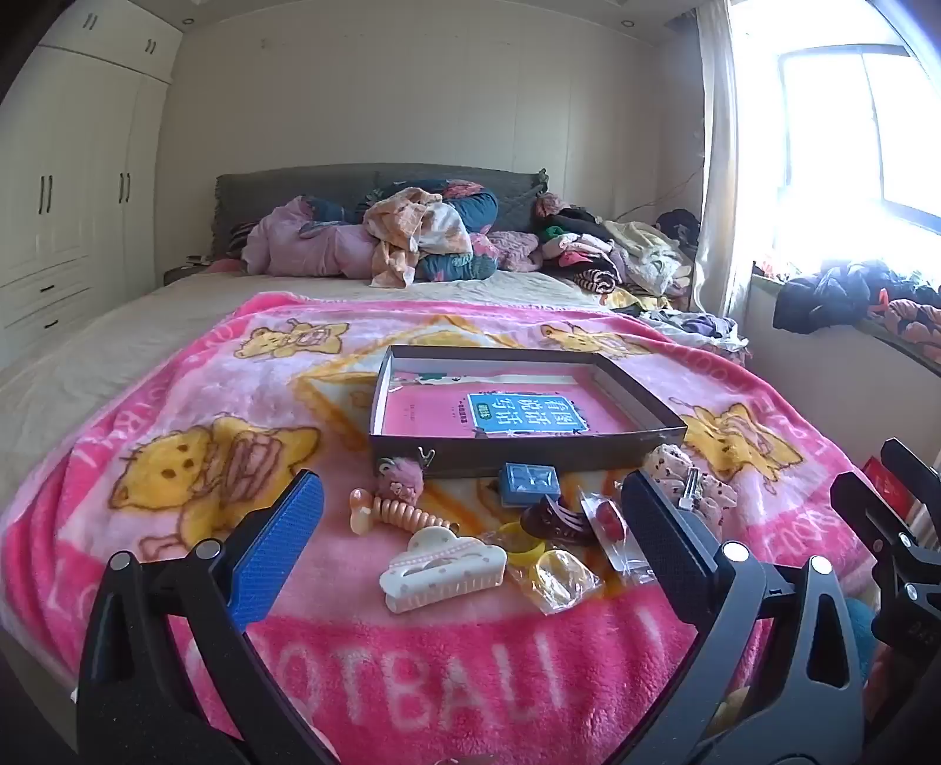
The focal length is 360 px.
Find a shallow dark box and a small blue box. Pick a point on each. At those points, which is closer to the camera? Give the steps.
Shallow dark box: at (641, 439), depth ≈ 30.3 cm
Small blue box: at (528, 483), depth ≈ 25.9 cm
Comparison: 25.9 < 30.3
Closer: small blue box
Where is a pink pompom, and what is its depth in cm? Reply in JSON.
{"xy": [403, 480], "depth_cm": 24.4}
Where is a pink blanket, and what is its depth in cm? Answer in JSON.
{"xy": [177, 383], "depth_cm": 36.7}
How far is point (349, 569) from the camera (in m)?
0.198
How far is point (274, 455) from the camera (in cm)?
27.6
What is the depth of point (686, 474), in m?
0.242
